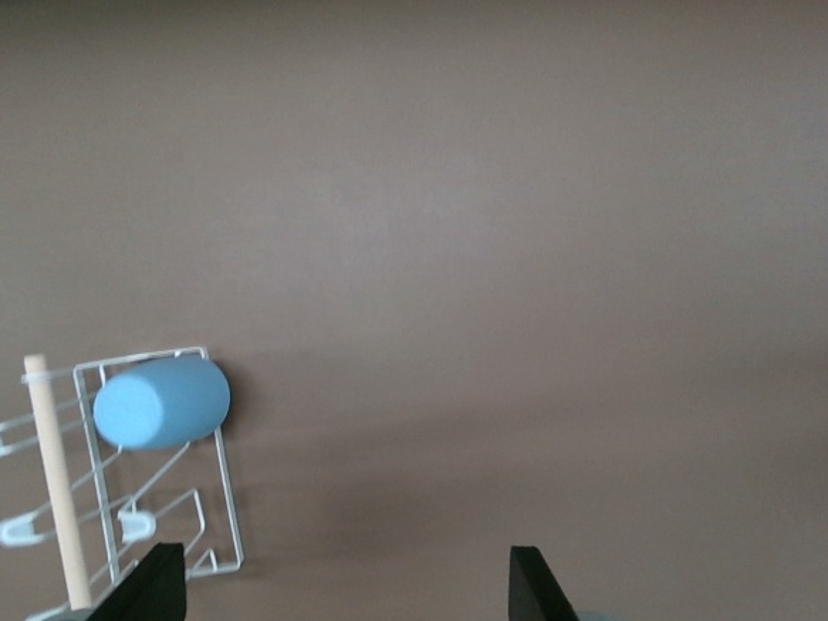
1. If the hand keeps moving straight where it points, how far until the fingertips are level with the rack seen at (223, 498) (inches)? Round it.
15in.
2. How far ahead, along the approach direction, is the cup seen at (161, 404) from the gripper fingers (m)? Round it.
0.23m.
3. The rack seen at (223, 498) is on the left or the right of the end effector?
Left.
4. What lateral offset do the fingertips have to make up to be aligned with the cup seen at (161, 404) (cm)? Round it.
15cm to the left.
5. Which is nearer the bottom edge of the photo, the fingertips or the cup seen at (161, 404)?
The fingertips.
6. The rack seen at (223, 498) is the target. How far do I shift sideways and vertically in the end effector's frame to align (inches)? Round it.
6in to the left, 5in down.
